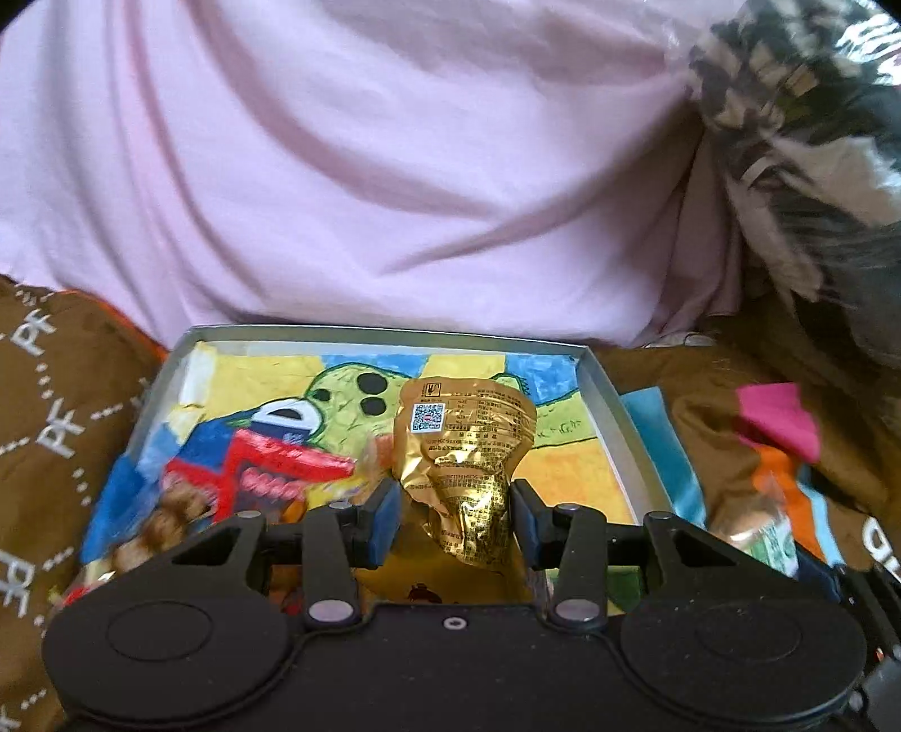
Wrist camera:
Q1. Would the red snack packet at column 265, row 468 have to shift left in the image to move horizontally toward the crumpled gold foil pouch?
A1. No

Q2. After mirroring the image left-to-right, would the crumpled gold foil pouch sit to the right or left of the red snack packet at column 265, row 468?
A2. Left

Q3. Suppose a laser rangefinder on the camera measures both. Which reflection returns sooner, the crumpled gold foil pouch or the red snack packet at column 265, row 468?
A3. The crumpled gold foil pouch

